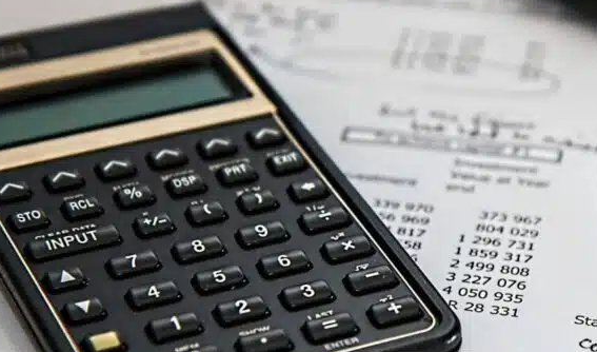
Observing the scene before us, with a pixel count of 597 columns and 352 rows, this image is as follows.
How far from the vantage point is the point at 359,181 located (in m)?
0.50

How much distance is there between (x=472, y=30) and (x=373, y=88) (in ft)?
0.21

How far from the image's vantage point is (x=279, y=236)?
44cm

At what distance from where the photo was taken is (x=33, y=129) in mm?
487

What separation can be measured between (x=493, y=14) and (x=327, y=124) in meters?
0.11

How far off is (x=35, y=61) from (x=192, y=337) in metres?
0.16

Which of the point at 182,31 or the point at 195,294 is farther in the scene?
the point at 182,31

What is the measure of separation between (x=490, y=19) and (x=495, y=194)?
13cm

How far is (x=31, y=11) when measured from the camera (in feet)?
1.99

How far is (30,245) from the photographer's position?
430 mm

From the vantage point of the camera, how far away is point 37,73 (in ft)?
1.68

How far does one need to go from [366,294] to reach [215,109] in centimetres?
11

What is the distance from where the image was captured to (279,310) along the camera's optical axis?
1.35ft

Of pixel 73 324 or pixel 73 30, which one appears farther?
pixel 73 30

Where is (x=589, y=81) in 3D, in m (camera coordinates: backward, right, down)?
(-0.55, 0.12, -0.04)

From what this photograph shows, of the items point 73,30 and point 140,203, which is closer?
point 140,203

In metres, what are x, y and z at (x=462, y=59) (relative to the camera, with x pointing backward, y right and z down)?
(-0.57, 0.07, -0.05)

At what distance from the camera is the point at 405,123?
528mm

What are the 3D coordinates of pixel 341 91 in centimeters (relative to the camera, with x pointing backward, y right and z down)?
(-55, 2, -3)

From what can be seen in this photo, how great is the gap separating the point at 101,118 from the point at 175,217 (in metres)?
0.07

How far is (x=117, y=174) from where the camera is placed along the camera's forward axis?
0.46 metres
